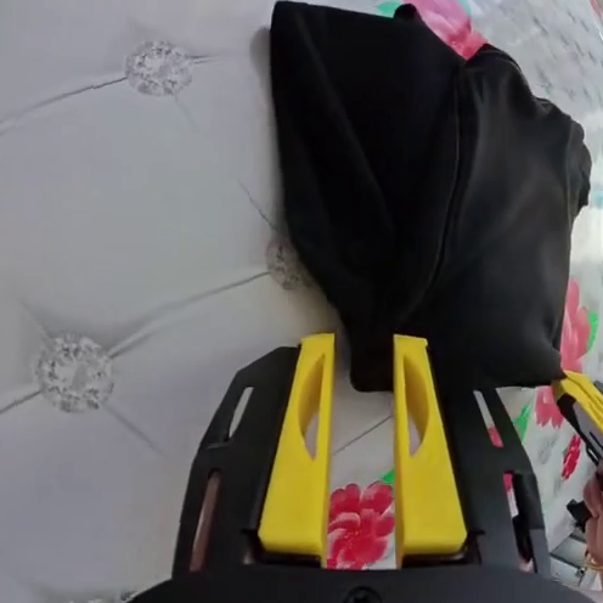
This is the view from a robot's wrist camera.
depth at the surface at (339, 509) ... 17.7 centimeters.
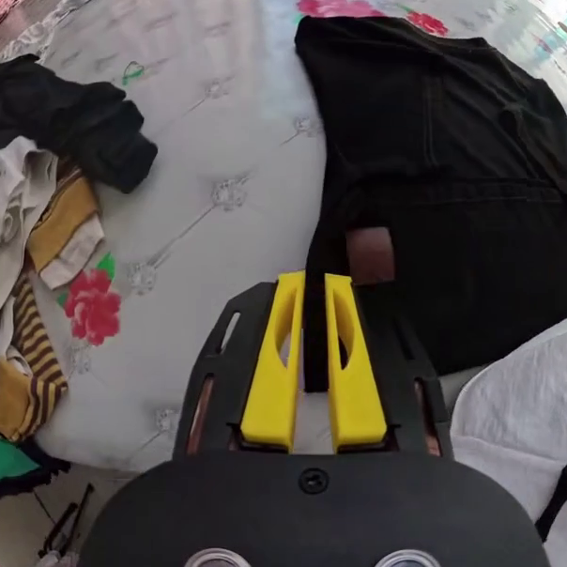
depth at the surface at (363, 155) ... 22.7 centimeters.
